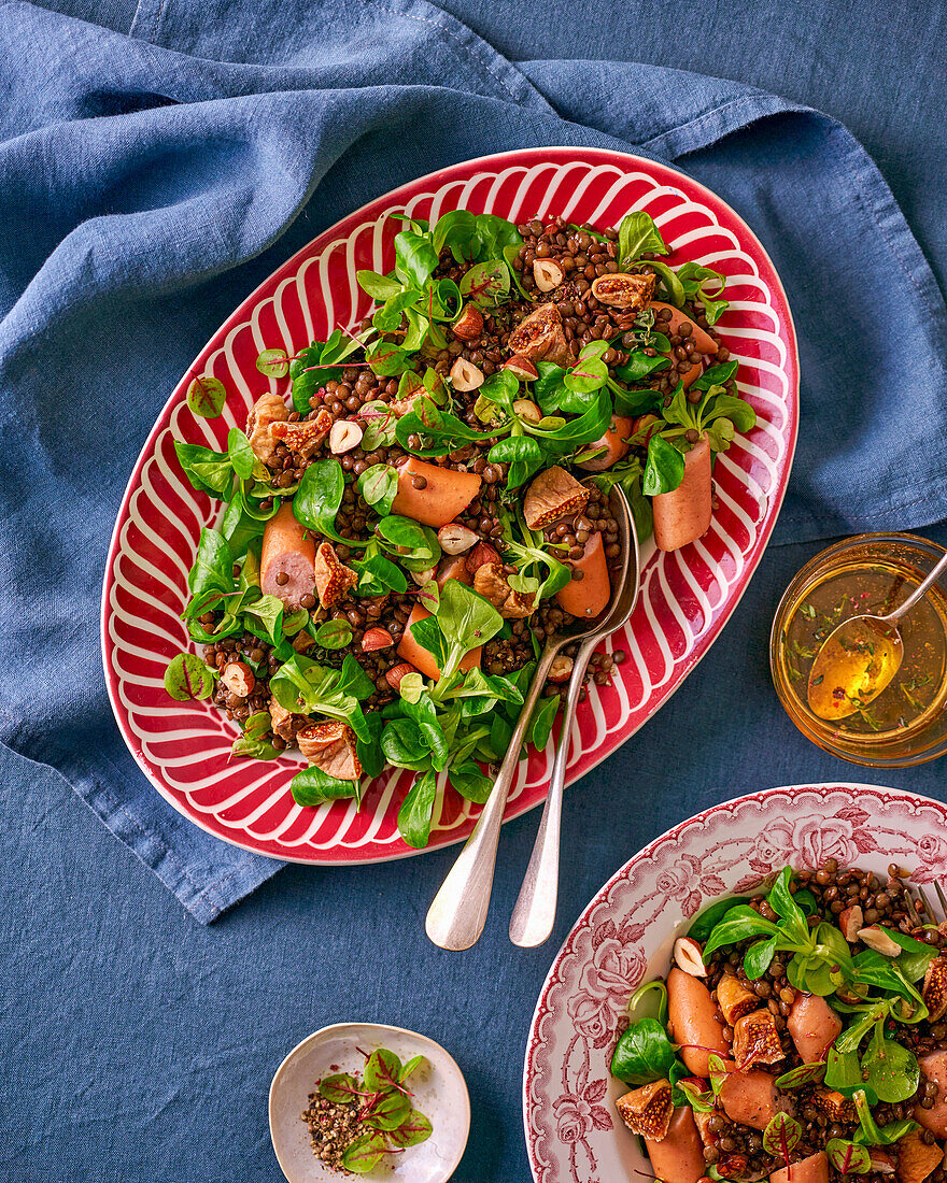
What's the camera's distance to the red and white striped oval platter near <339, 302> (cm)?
50.3 cm
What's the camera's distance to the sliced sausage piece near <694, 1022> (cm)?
47.5 cm
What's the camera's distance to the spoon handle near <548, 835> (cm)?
46.6 cm
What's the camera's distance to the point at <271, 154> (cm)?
49.0 cm
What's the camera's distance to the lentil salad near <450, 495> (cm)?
45.3 cm
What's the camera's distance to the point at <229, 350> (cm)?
49.4 cm
